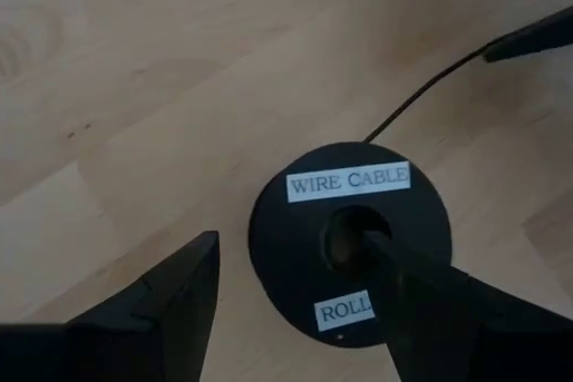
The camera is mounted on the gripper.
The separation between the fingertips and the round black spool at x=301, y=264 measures 1.0 centimeters.
